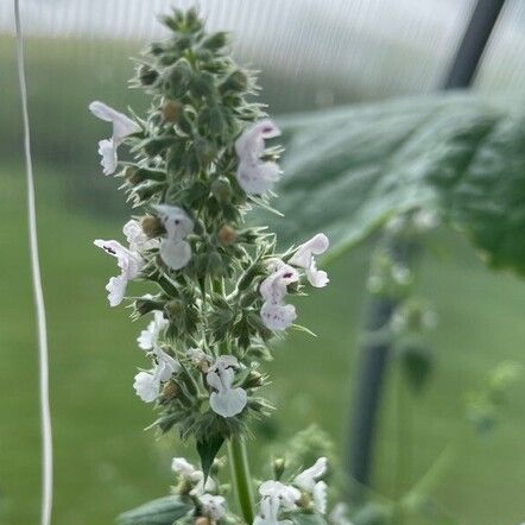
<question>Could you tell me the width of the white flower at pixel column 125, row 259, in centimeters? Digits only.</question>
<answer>0.7</answer>
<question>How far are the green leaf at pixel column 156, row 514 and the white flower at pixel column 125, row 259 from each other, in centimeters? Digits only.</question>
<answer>4.5</answer>
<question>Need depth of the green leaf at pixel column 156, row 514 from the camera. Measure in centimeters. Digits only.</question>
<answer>21.6</answer>
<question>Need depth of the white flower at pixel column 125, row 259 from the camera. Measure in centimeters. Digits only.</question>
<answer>19.3</answer>
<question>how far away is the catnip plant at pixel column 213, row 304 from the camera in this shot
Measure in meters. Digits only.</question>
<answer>0.197</answer>
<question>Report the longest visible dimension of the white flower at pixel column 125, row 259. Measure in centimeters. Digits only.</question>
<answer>1.3</answer>
